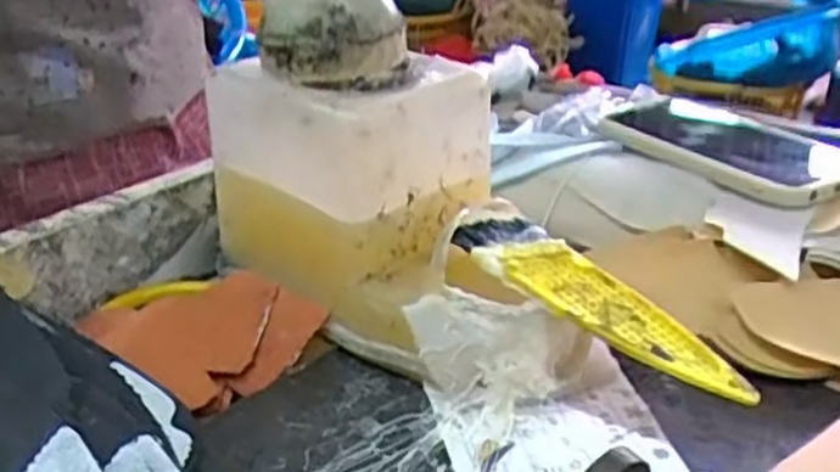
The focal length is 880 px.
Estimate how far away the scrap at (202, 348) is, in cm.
45.6
